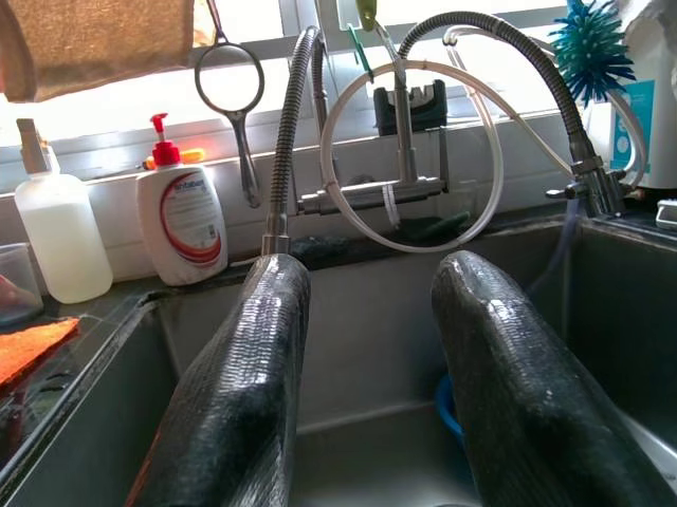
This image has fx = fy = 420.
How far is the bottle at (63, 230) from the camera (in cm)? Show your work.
Physical size: about 20.5 cm
Edge pixels: (23, 118), (88, 299)
Apparent size = sqrt((88 - 23)^2 + (299 - 118)^2) = 192 px
Depth = focal length * physical size / apparent size = 420 * 20.5 / 192 = 44.8 cm
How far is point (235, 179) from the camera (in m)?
0.529
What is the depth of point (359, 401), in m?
0.550
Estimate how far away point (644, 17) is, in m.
0.434
